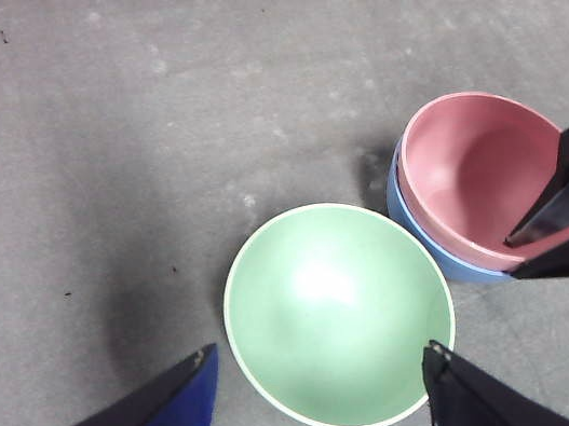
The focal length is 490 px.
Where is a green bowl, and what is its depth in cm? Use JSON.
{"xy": [337, 301], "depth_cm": 37.7}
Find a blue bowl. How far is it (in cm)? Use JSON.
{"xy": [455, 269], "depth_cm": 35.6}
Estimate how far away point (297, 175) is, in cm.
44.0
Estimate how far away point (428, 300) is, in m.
0.335
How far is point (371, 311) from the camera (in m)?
0.369
